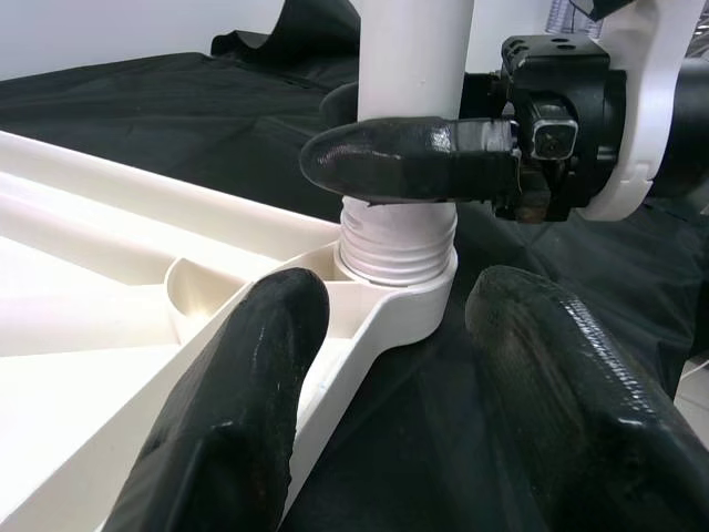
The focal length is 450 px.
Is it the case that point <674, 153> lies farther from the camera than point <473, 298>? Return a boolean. True
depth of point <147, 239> 208 mm
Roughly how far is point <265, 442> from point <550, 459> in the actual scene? 41 mm
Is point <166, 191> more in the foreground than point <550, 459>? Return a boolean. False
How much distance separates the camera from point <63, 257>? 223 mm
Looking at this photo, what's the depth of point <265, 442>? 61 mm
